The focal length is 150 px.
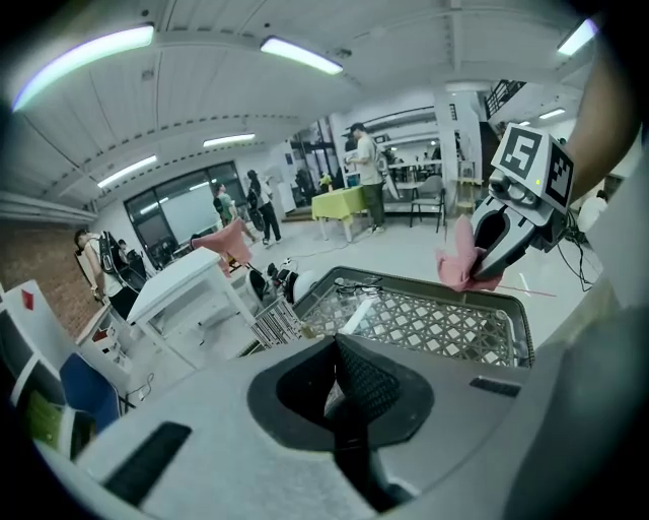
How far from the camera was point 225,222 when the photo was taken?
7.875ft

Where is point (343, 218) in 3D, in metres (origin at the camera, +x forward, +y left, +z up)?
(2.159, -0.174, 0.596)

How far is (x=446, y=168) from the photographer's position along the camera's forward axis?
2.134m

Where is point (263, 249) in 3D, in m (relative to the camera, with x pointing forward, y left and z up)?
(3.047, 1.424, 0.228)

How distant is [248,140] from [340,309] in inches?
206.87

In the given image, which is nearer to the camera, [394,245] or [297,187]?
[394,245]

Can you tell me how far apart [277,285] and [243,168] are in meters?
4.722

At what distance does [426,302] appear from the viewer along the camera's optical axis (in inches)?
14.27

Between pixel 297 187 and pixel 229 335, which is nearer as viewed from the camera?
pixel 229 335

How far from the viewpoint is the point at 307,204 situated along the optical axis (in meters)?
5.437

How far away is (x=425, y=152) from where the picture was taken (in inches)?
85.93

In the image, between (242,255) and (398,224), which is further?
(398,224)

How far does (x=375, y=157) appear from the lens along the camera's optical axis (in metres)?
1.798

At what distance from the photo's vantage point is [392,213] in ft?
10.206

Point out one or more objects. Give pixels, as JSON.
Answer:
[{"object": "cloth", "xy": [458, 261]}]

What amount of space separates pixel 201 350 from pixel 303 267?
148.5 cm

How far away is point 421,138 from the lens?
189.3cm

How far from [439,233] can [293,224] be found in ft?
11.666
